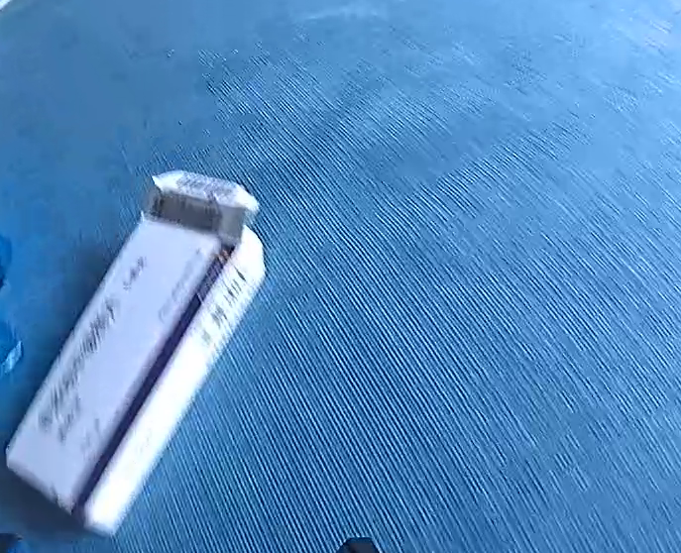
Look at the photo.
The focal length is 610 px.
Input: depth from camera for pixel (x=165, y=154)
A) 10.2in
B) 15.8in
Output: A) 10.2in
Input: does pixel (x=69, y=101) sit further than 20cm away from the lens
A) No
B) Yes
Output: B) Yes
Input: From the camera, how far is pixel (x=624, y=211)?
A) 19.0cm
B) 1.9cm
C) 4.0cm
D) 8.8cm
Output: A) 19.0cm
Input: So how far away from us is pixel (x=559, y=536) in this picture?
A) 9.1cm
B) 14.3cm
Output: B) 14.3cm
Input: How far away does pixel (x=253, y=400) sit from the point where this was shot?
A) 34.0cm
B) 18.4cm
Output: B) 18.4cm
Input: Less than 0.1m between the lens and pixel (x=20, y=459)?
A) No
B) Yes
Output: A) No
